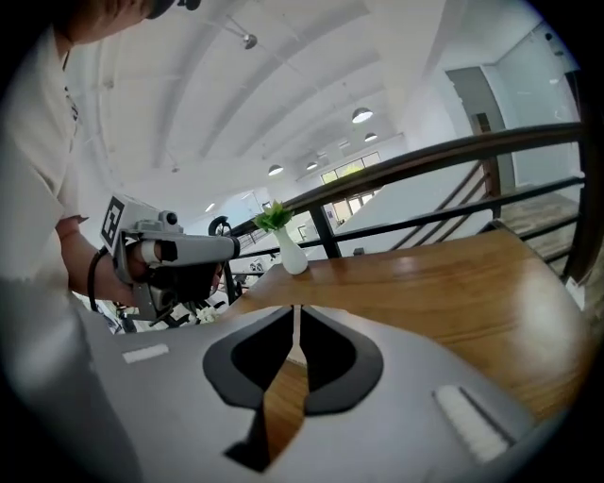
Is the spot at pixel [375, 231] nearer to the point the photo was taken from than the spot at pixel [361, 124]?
yes
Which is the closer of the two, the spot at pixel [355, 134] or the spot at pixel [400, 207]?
the spot at pixel [400, 207]
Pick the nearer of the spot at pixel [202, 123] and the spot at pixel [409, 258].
the spot at pixel [409, 258]
